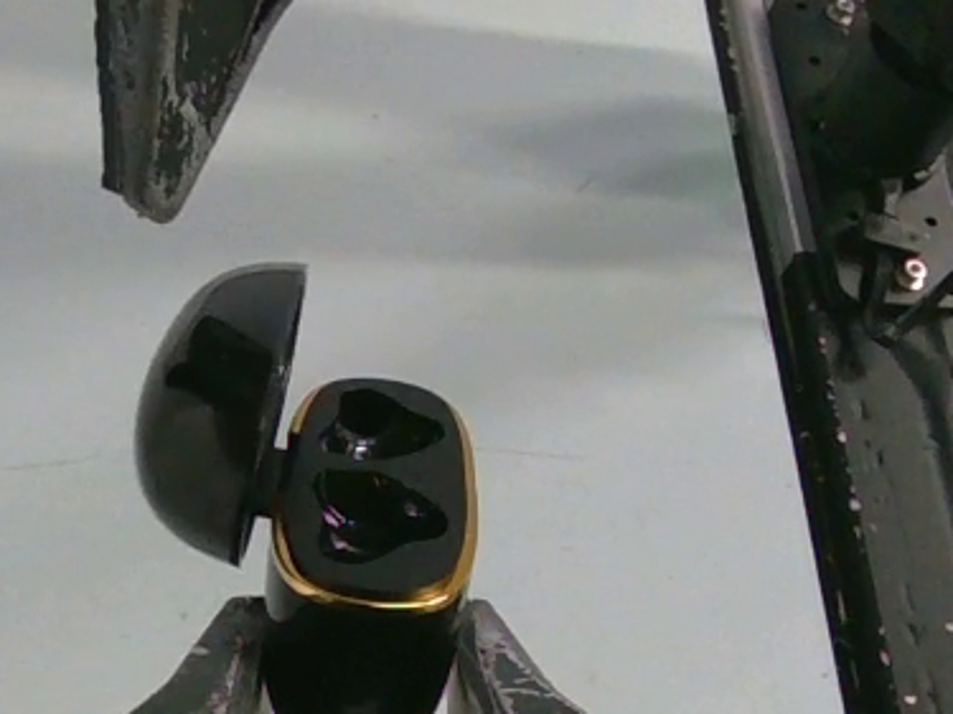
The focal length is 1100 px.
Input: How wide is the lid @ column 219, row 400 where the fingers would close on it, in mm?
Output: 15mm
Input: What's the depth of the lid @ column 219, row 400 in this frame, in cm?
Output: 11.8cm
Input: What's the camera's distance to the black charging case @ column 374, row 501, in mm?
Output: 120mm
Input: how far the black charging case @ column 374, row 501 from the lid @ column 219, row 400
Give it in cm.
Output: 2.0cm
